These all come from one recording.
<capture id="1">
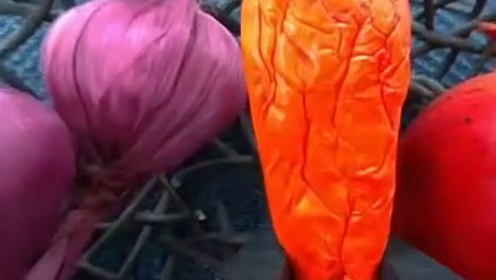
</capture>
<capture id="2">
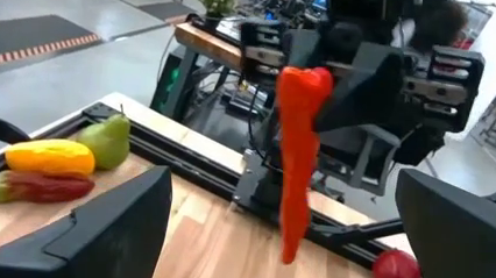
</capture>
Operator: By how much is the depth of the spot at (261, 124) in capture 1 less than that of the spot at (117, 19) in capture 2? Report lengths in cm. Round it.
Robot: 405
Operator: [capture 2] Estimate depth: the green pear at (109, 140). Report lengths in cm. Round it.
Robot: 60
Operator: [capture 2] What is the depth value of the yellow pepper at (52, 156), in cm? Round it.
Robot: 53
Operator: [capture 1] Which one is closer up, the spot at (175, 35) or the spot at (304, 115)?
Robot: spot at (304, 115)
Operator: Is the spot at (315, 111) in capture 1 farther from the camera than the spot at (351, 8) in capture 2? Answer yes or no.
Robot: no
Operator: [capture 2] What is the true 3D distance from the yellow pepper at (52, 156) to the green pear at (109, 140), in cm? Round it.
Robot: 9
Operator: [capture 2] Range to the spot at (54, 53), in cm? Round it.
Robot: 287
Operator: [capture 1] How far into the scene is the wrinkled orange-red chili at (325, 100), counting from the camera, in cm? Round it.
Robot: 7
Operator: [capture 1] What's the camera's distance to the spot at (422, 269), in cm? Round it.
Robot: 7
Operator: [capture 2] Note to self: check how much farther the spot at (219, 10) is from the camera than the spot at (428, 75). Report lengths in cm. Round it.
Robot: 146
